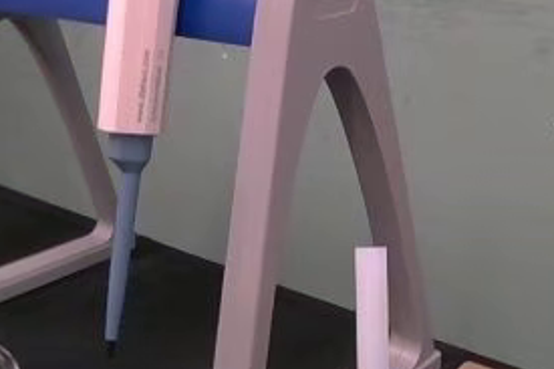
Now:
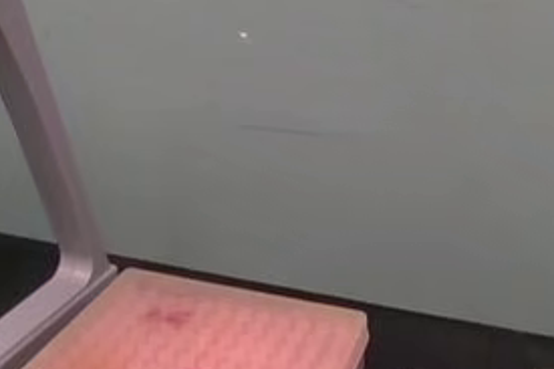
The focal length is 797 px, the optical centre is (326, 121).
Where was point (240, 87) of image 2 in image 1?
[550, 177]
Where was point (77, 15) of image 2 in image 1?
[393, 96]
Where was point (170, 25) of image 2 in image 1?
[483, 111]
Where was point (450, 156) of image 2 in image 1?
out of view
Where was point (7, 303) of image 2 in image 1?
out of view
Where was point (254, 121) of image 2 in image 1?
out of view
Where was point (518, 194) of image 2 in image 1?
out of view
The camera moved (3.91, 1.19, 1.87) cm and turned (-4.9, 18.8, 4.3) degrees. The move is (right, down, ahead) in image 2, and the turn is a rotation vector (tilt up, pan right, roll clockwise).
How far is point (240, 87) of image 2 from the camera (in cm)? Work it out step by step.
Same point in image 1: (550, 177)
Lens distortion: small
Corrected for the turn = (550, 177) rotated by (4.9, -18.8, -4.3) degrees = (284, 101)
Disparity in x = 284 - 240 = 44 px
Pixels from centre = 284 - 326 = -42 px
Depth = (focal length * move right - pixels from centre * move ahead) / disparity = (797 * 3.91 - (-42) * 1.87) / 44 = (3116.27 - (-78.54)) / 44 = 3194.81 / 44 = 72.6 cm
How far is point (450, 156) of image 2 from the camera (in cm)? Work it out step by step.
Same point in image 1: out of view, so can't triangulate
Depth by eye ≈ 68.3 cm
